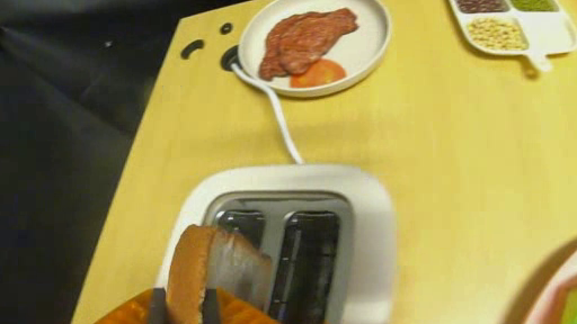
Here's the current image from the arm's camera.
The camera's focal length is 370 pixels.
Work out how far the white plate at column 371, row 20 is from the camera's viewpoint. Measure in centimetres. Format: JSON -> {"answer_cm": 44.2}
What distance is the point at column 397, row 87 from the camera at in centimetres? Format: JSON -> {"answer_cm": 39.6}
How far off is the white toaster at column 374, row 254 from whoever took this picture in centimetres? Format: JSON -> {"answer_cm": 16.1}
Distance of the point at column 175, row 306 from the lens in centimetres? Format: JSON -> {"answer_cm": 12.1}
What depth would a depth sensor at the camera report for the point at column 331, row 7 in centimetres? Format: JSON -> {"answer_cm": 47.5}
